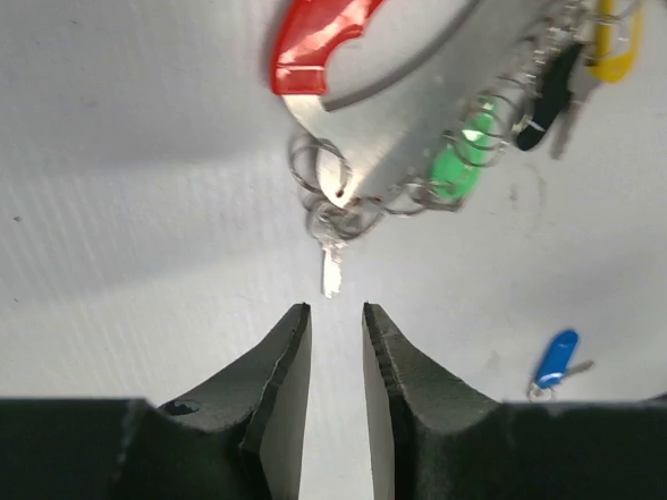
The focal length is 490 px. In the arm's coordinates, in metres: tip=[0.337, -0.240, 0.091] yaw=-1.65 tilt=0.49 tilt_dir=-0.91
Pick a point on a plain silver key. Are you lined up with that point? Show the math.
Plain silver key: pixel (322, 231)
Where the gripper would land: (279, 215)
Offset right in the image ≈ 0.018 m
Offset up in the image ≈ -0.012 m
Image right, in the arm's axes = (cos(yaw), sin(yaw)) = (cos(-1.65), sin(-1.65)) = (-0.079, -0.997)
Image up, in the arm's axes = (-sin(yaw), cos(yaw)) = (0.997, -0.079)
Move = offset right × image right + offset up × image up = 0.018 × (-0.079, -0.997) + (-0.012) × (0.997, -0.079) = (-0.013, -0.017) m
New position = tip + move = (0.337, -0.240) + (-0.013, -0.017) = (0.324, -0.257) m
Length of the move = √((-0.013)² + (-0.017)²) = 0.021 m
Lined up (within 0.02 m)? 0.021 ≥ 0.02, so no
